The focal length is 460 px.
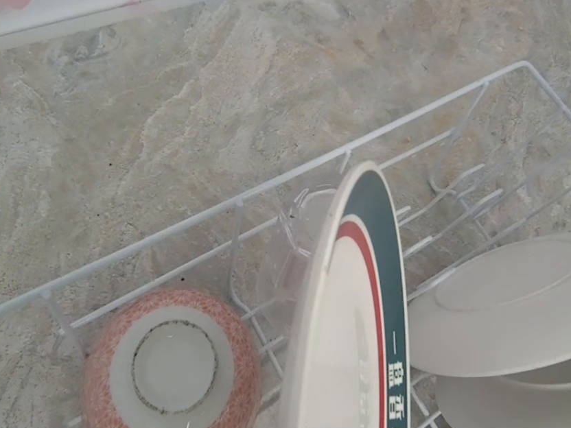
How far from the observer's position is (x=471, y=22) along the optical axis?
577 millimetres

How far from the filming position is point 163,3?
0.475m

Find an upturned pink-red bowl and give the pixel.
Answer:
(174, 389)

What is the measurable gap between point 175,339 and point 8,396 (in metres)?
0.132

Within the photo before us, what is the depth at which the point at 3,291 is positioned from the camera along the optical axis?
325mm

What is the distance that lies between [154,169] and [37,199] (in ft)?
0.303

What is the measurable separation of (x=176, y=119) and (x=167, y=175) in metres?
0.055

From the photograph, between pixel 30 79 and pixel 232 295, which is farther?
pixel 30 79

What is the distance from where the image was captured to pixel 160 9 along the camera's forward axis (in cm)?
46.4

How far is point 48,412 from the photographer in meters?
0.304

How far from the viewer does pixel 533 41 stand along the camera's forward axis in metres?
0.593

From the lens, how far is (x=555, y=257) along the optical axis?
30.9cm

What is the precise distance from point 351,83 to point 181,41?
0.178 m

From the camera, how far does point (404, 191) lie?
1.469 feet

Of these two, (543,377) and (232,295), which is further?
(232,295)

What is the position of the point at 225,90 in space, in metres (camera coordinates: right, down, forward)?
(-0.059, -0.112, 0.442)

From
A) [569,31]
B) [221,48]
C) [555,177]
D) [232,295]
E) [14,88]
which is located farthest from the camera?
[569,31]

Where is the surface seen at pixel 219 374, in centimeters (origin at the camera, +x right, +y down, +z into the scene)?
(-3.8, 8.6, 26.7)
